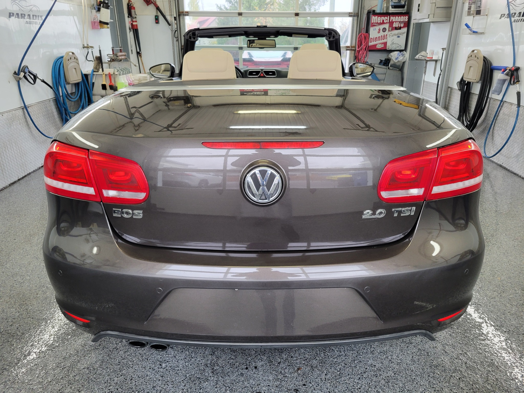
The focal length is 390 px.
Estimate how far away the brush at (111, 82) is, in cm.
541.8
